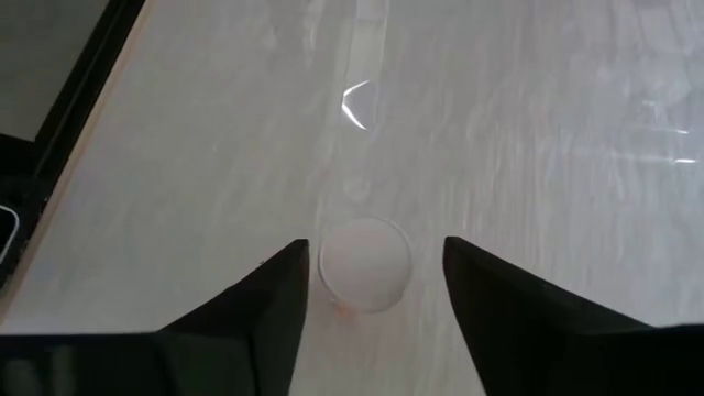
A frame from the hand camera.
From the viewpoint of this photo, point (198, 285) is 15.0 centimeters away.
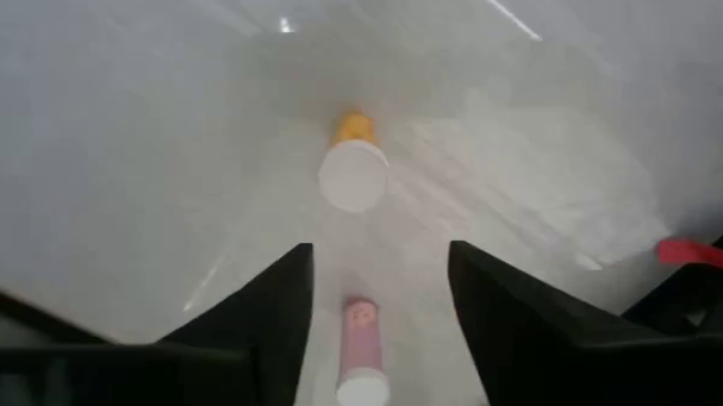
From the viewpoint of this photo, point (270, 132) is 19.9 centimeters away.
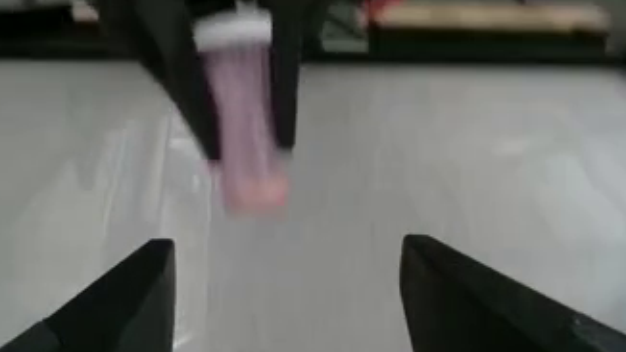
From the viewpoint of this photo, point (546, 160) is 51.2 centimeters away.
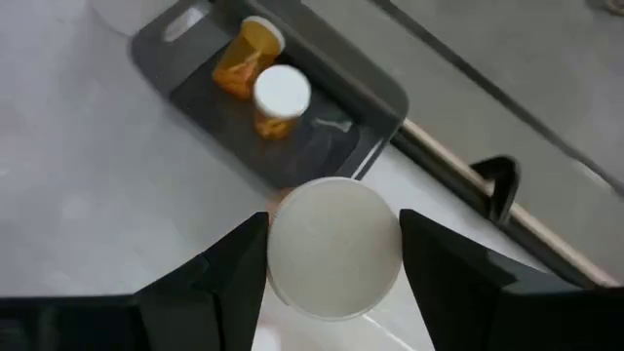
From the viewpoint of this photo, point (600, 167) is 156.9 centimeters away.
